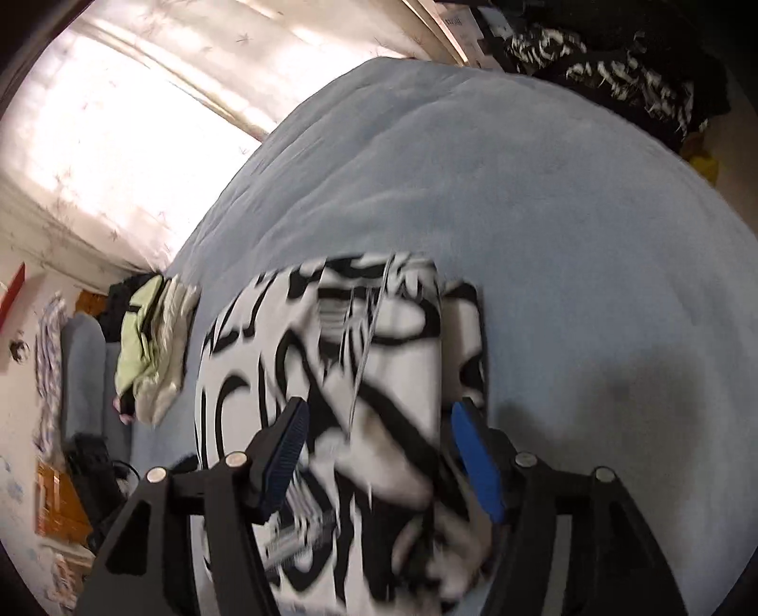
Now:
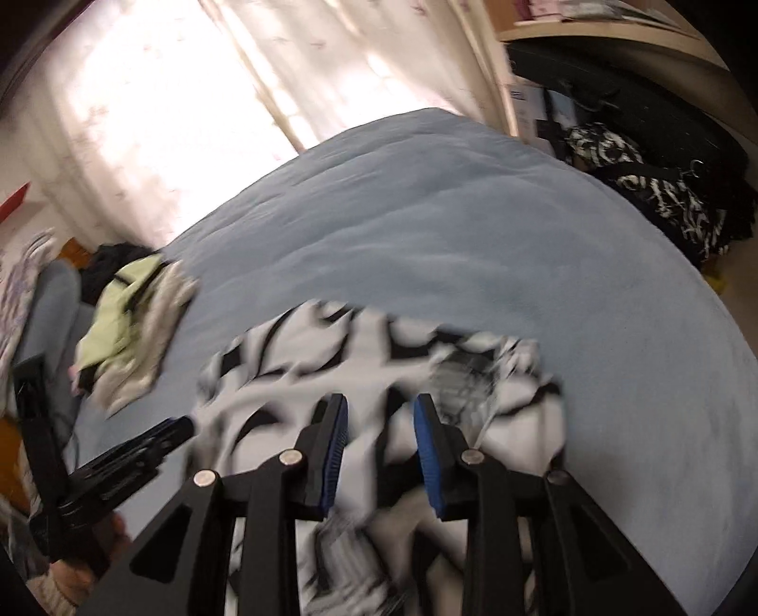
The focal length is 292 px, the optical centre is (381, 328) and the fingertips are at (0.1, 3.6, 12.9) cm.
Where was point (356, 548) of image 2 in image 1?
[303, 487]
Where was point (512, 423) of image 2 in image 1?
[400, 350]
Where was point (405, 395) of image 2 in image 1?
[298, 335]
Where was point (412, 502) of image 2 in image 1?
[323, 445]
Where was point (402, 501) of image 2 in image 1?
[317, 446]
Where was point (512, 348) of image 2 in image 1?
[401, 263]
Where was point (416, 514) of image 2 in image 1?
[331, 457]
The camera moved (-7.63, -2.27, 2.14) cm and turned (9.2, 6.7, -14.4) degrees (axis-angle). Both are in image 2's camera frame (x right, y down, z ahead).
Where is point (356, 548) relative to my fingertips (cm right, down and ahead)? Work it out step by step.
Same point in image 1: (303, 487)
Lens distortion: too large to triangulate
Depth by eye ≈ 12.0 cm
Right of the camera ≈ -1.3 cm
Down from the camera ≈ 11.5 cm
From the fingertips = (right, down, depth) − fingertips = (-1.3, 11.5, 12.0) − (0.1, 3.6, 12.9) = (-1.4, 7.9, -0.9) cm
If I closed now, would that point be between the fingertips? no
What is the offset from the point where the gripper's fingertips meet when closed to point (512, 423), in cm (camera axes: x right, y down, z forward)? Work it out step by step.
Same point in image 1: (400, 350)
Lens distortion: too large to triangulate
Depth by eye ≈ 13.9 cm
Right of the camera ≈ 7.0 cm
Down from the camera ≈ 5.1 cm
From the fingertips = (right, down, depth) − fingertips = (7.0, 5.1, 13.9) − (0.1, 3.6, 12.9) = (6.9, 1.5, 1.0) cm
If I closed now, would that point be between the fingertips? no
